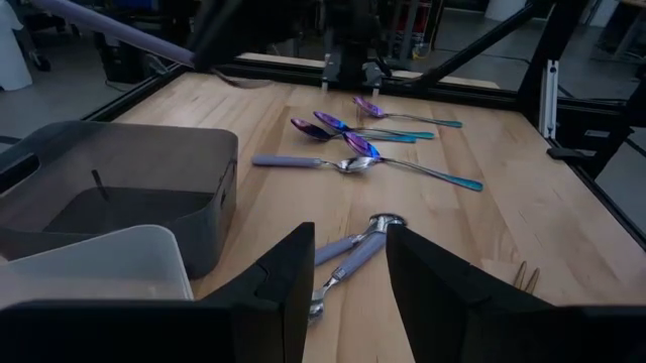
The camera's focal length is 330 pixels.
I can touch the handle near column 373, row 242 with my fingertips by moving 1.6 inches right, 4.6 inches down and 7.9 inches forward.
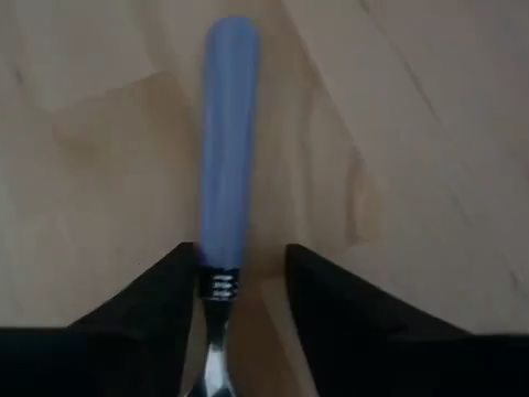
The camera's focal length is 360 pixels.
I can touch the teal handle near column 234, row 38 with my fingertips by moving 0.2 inches left, 2.6 inches up and 0.8 inches forward.
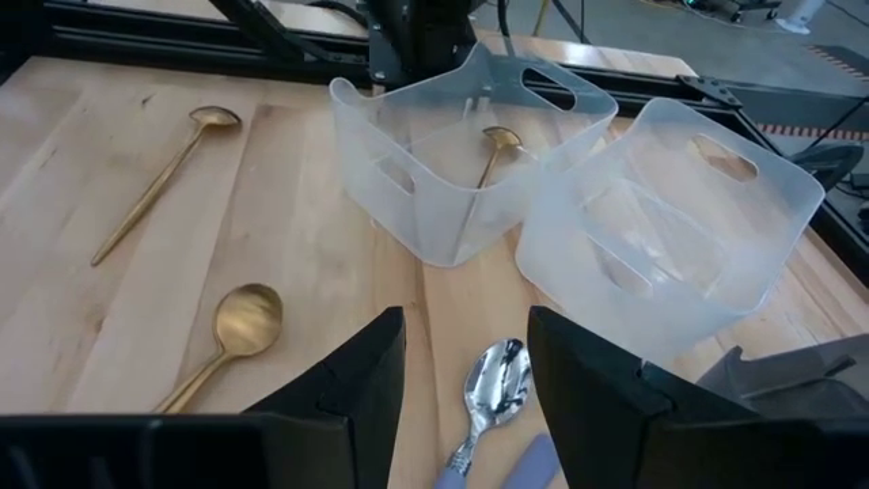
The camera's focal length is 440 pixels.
I can touch the pale lavender handle near column 535, row 469 with my fingertips by moving 1.7 inches right, 5.1 inches down and 3.0 inches forward.
